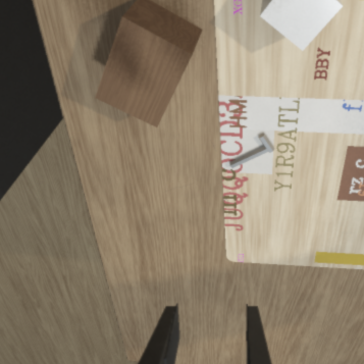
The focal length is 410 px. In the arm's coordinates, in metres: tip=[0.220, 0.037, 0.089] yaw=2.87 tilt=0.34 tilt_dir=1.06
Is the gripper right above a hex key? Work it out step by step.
Hex key: at (255, 153)
Going straight down, the gripper lands at: (246, 94)
Offset right in the picture ≈ 0.008 m
Offset up in the picture ≈ -0.047 m
Picture right, in the arm's axes = (cos(yaw), sin(yaw)) = (cos(2.87), sin(2.87)) = (-0.963, 0.268)
Picture up, in the arm's axes = (-sin(yaw), cos(yaw)) = (-0.268, -0.963)
Move = offset right · picture right + offset up · picture up = 0.008 · (-0.963, 0.268) + (-0.047) · (-0.268, -0.963) = (0.005, 0.047) m
Target = tip + move = (0.220, 0.037) + (0.005, 0.047) = (0.225, 0.084) m
Length of the move = √(0.005² + 0.047²) = 0.047 m
Lined up (within 0.02 m)? 0.047 ≥ 0.02, so no
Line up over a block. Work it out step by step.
Block: at (147, 60)
Going straight down, the gripper lands at: (246, 94)
Offset right in the picture ≈ -0.056 m
Offset up in the picture ≈ 0.040 m
Picture right, in the arm's axes = (cos(yaw), sin(yaw)) = (cos(2.87), sin(2.87)) = (-0.963, 0.268)
Picture up, in the arm's axes = (-sin(yaw), cos(yaw)) = (-0.268, -0.963)
Move = offset right · picture right + offset up · picture up = -0.056 · (-0.963, 0.268) + 0.040 · (-0.268, -0.963) = (0.043, -0.054) m
Target = tip + move = (0.220, 0.037) + (0.043, -0.054) = (0.263, -0.017) m
Length of the move = √(0.043² + (-0.054)²) = 0.069 m
Lined up before the move (within 0.02 m)? 0.069 ≥ 0.02, so no
